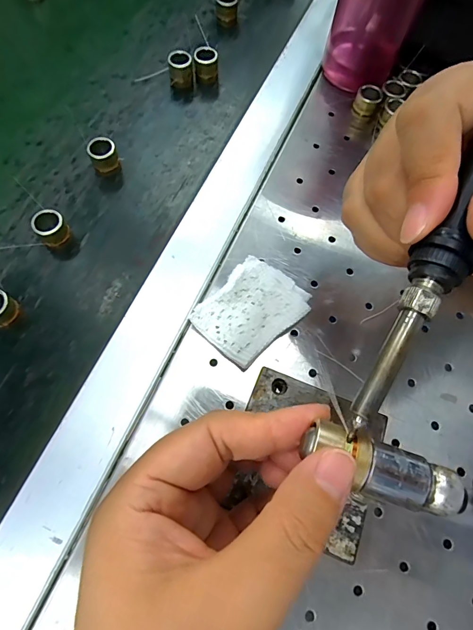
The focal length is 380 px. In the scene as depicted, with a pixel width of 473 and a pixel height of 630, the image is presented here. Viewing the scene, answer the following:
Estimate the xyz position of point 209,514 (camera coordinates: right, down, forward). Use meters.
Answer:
(-0.011, 0.083, 0.156)

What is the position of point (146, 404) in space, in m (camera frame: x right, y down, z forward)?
(-0.053, 0.052, 0.220)

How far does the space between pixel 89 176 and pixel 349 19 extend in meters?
0.253

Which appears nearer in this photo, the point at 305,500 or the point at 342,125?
the point at 305,500

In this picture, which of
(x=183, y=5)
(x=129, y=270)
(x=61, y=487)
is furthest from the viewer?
(x=183, y=5)

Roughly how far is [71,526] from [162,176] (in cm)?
28.8

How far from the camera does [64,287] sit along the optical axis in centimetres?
25.0

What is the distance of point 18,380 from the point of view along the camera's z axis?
0.225 m

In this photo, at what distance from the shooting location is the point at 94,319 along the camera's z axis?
0.242 metres

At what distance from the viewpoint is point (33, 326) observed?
0.782 feet

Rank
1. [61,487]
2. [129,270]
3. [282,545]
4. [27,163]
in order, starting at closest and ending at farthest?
[282,545], [129,270], [27,163], [61,487]

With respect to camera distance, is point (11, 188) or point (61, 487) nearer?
point (11, 188)

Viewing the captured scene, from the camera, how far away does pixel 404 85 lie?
0.988 ft

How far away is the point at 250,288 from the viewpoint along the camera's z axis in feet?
0.795

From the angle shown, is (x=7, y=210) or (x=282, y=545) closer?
(x=282, y=545)

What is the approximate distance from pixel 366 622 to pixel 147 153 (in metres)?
0.329

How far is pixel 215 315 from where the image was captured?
23.5cm

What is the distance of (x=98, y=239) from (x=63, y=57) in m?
0.189

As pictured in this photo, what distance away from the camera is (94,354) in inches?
9.22

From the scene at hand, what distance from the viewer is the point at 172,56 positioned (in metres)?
0.306

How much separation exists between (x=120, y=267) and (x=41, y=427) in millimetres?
111

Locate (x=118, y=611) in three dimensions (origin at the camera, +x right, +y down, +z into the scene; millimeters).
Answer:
(-33, 82, 104)
